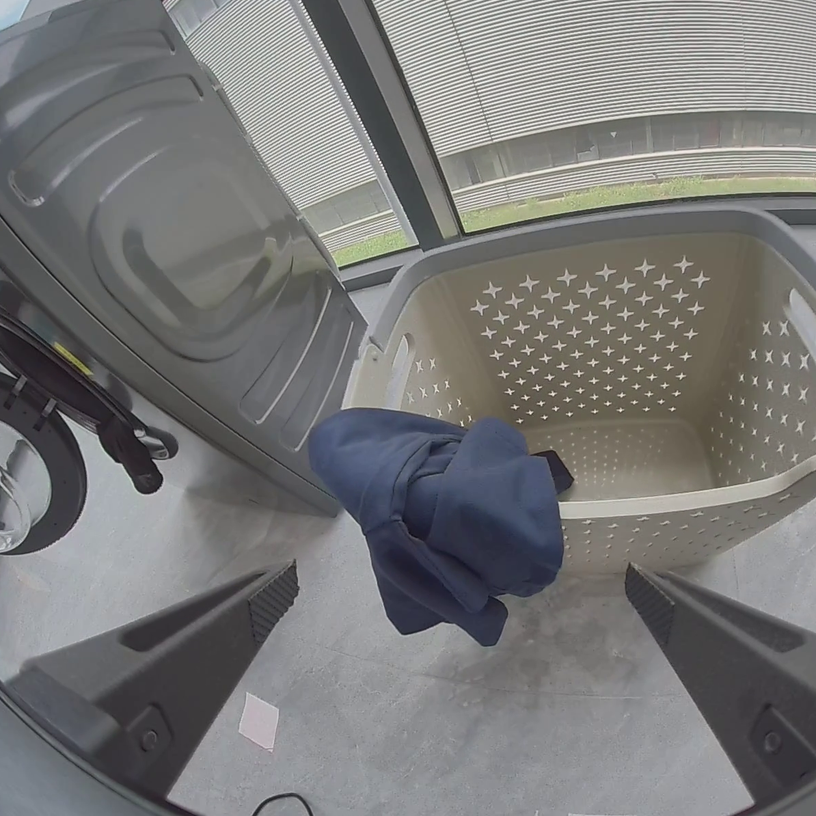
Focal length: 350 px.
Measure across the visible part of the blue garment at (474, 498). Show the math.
Actual size ≈ 12.0 cm
Edge pixels: (371, 551), (546, 462)
Size in the image = √((546 - 371)² + (551 - 462)²) = 196 px
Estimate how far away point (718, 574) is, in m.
0.363
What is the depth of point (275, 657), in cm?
48.1
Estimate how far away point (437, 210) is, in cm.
80.5
